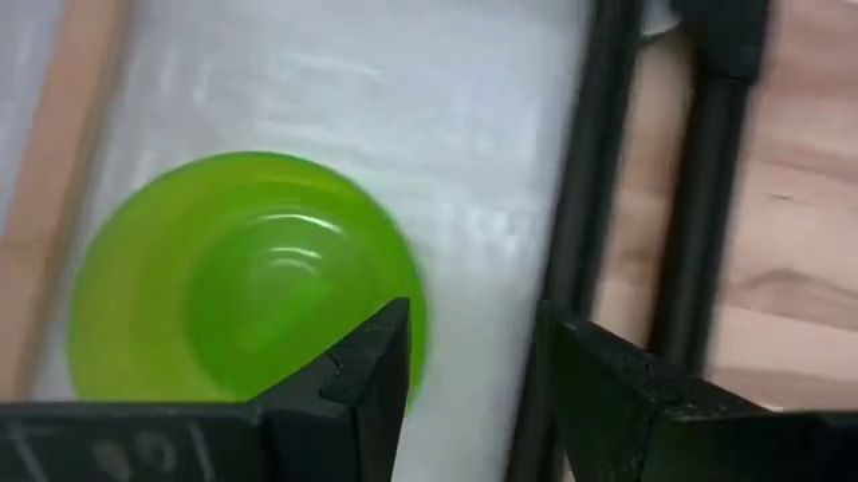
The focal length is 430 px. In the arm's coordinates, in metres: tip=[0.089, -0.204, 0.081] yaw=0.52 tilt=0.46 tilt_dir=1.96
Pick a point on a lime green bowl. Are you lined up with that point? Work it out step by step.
Lime green bowl: pixel (241, 280)
Spot straight below the gripper: (440, 302)
Offset right in the picture ~ -0.087 m
Offset up in the picture ~ 0.009 m
Picture right, in the arm's axes = (cos(yaw), sin(yaw)) = (cos(0.52), sin(0.52)) = (0.868, 0.497)
Picture up, in the arm's axes = (-sin(yaw), cos(yaw)) = (-0.497, 0.868)
Move = offset right * picture right + offset up * picture up = -0.087 * (0.868, 0.497) + 0.009 * (-0.497, 0.868) = (-0.080, -0.035) m
Target = tip + move = (0.089, -0.204) + (-0.080, -0.035) = (0.009, -0.239) m
Length of the move = sqrt((-0.080)**2 + (-0.035)**2) = 0.087 m
Lined up (within 0.02 m)? 0.087 >= 0.02, so no
